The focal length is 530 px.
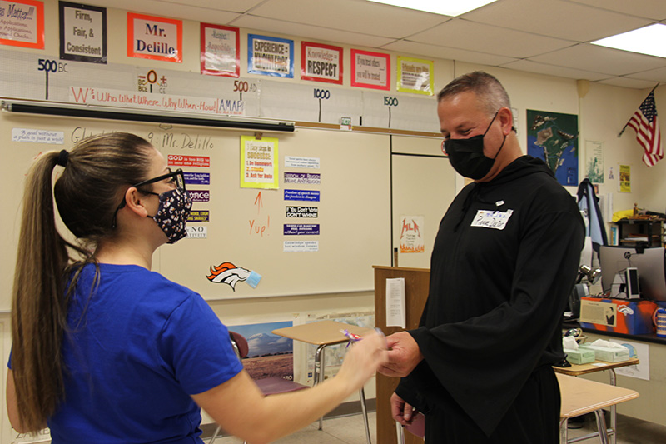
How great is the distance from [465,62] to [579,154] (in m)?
1.82

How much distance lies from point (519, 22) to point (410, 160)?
4.64ft

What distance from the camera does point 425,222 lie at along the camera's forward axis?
4914mm

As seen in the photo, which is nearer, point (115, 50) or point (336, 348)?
point (115, 50)

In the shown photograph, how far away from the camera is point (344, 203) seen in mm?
4516

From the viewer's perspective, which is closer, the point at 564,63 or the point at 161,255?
the point at 161,255

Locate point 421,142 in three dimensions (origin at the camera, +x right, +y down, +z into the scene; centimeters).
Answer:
(81, -73, 489)

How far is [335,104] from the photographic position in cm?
452

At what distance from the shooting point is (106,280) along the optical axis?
1.01m

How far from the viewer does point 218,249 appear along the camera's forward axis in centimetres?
402

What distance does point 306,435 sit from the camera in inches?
160

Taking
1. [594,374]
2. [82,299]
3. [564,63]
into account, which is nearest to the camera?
[82,299]

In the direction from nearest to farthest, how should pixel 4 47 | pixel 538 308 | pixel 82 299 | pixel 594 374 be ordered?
pixel 82 299 → pixel 538 308 → pixel 4 47 → pixel 594 374

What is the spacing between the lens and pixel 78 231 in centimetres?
112

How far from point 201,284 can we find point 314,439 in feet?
4.66

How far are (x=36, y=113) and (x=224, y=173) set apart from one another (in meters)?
1.30

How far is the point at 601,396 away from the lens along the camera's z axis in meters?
2.33

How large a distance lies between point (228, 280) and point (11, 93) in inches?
75.1

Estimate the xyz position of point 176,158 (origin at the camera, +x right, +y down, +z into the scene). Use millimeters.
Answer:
(-1139, -462, 3900)

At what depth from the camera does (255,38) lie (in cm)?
424

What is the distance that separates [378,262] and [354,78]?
1.61 meters

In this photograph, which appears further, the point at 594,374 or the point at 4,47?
the point at 594,374

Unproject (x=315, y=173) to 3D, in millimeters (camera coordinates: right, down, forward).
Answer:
(-140, -397, 4398)
